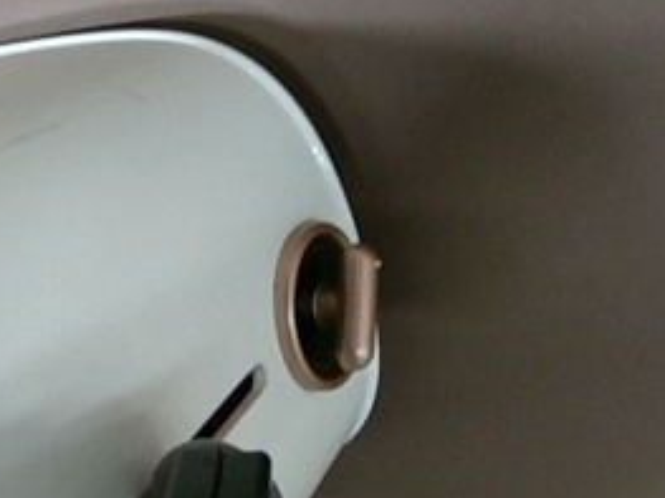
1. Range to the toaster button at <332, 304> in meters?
0.230
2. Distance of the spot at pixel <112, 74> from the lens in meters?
0.222
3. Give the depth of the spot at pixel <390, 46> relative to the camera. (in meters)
0.241
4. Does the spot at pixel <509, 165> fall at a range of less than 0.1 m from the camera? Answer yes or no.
no
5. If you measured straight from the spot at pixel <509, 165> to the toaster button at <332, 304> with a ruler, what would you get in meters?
0.057
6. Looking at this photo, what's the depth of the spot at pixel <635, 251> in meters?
0.241
